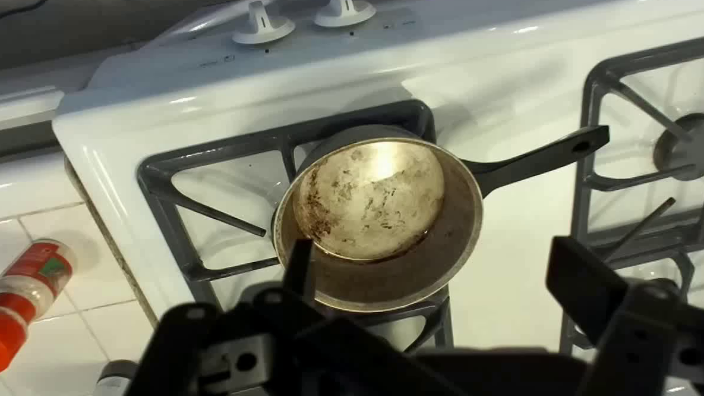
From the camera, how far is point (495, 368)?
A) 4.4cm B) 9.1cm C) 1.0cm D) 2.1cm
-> B)
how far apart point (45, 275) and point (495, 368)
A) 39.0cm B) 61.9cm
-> A)
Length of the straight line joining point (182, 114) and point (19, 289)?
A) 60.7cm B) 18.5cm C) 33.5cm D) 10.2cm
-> B)
